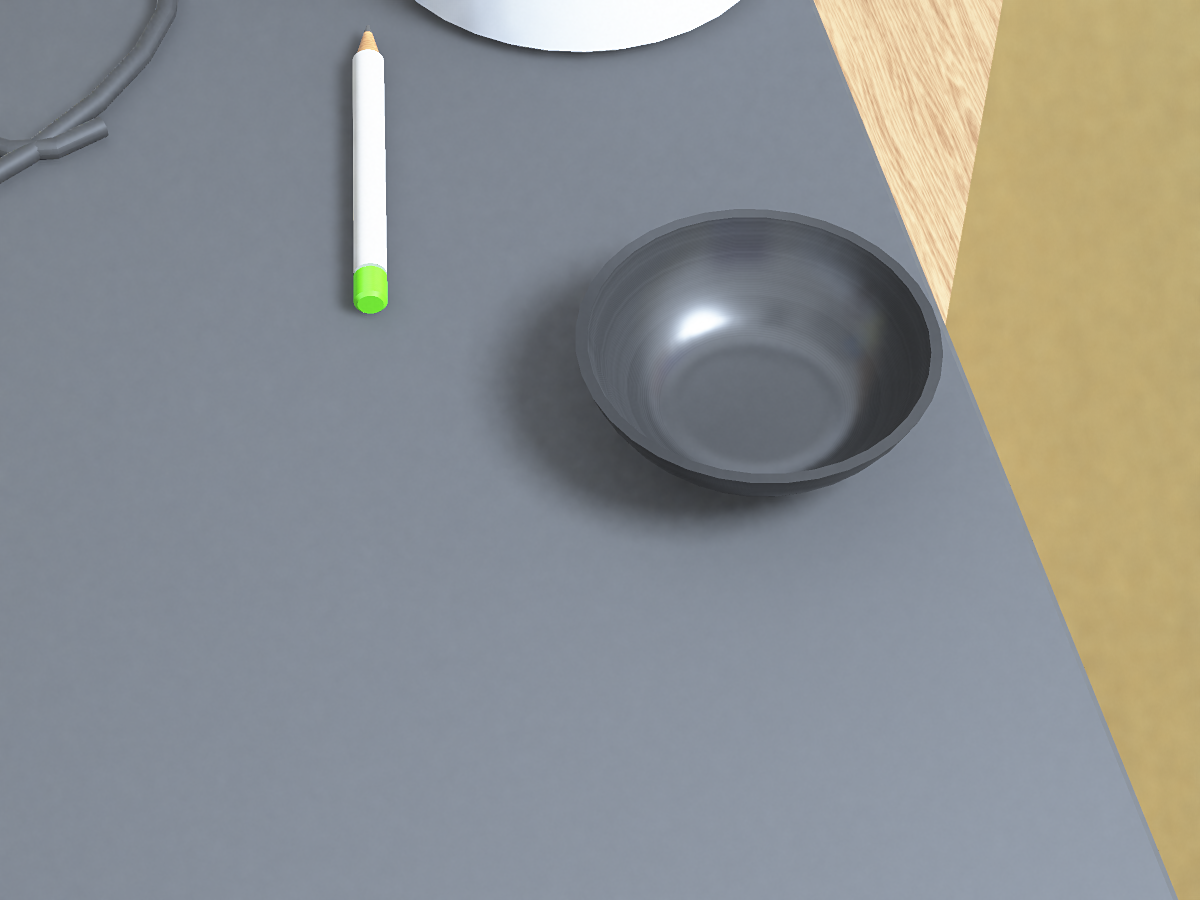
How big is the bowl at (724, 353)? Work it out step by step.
Actual size ~ 9.2 cm
Opposite edges: (576, 353), (942, 353)
Size in pixels = 942 - 576 = 366 px
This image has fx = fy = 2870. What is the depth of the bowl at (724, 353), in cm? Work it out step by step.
Depth = focal length * actual size / size in pixels = 2870 * 9.2 / 366 = 72.1 cm
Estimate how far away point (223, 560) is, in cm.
71.3
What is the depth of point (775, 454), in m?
0.734
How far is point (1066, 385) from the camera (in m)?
1.386
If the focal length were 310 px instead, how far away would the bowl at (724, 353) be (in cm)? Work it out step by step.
Depth = focal length * actual size / size in pixels = 310 * 9.2 / 366 = 7.8 cm
